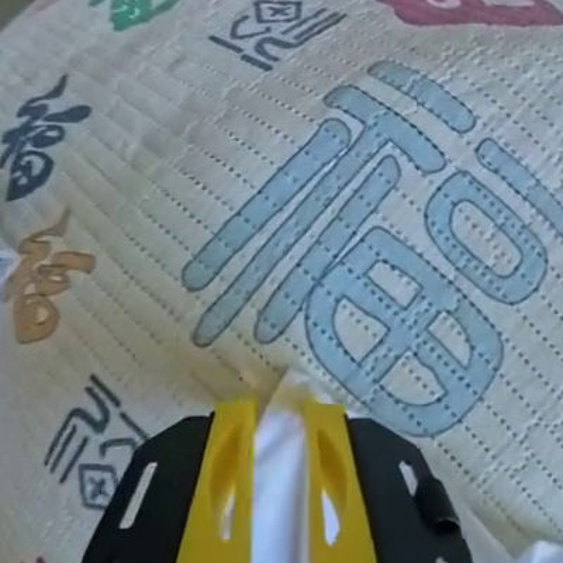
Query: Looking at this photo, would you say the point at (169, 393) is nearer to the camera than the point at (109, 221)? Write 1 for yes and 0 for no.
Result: 1
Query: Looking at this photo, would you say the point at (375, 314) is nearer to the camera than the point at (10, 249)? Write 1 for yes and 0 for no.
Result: 1
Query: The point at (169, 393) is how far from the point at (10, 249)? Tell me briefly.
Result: About 5.2 inches, straight-line.
